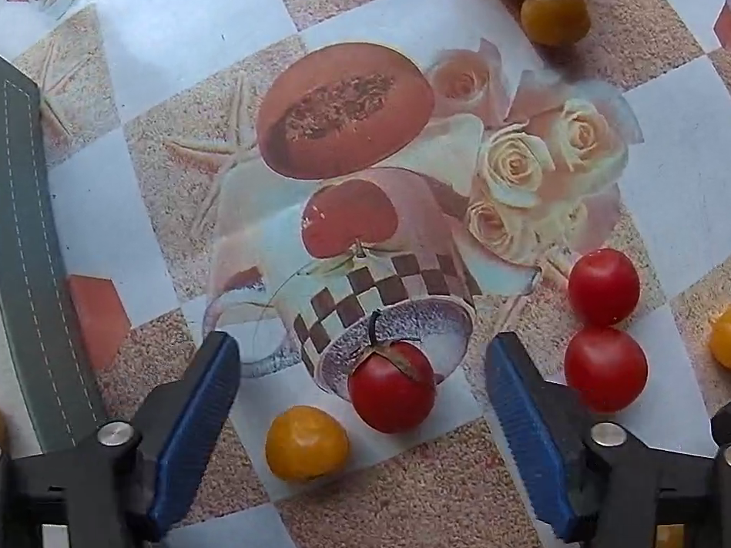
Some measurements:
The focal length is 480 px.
Would the test x < width / 2 evaluate to true for the grey-rimmed tray at (15, 183)?
Yes

To tow the grey-rimmed tray at (15, 183) toward the nearer side edge of the picture, do you pull it right?
No

